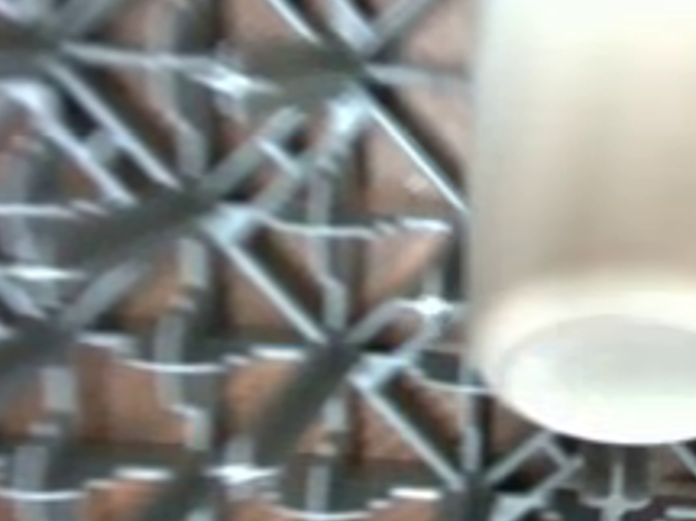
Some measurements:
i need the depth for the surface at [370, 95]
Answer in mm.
The depth is 269mm.
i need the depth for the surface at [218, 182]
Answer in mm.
The depth is 282mm.
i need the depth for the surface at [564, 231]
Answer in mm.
The depth is 162mm.
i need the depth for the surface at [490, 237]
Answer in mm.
The depth is 176mm.
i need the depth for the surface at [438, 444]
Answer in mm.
The depth is 284mm.
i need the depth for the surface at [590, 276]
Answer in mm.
The depth is 157mm.
